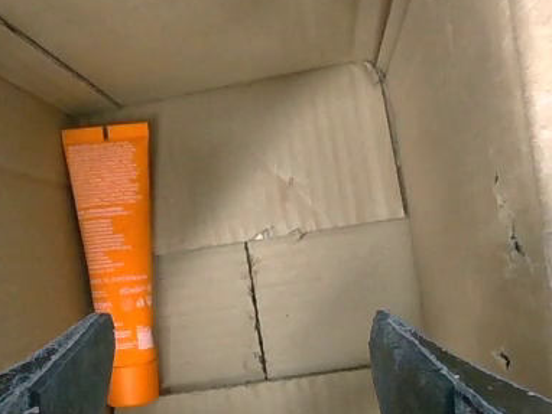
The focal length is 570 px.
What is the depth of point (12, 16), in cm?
20.5
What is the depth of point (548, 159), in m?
0.128
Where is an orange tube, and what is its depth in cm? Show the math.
Position in the image: (110, 257)
Endpoints: (106, 124), (116, 406)
Span in the image = √((116 − 106)² + (406 − 124)²) = 282 px
True span ≈ 15.1 cm
Distance from the camera = focal length × true span ÷ span in the image = 570 × 15.1 ÷ 282 = 30.5 cm
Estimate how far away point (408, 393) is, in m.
0.114
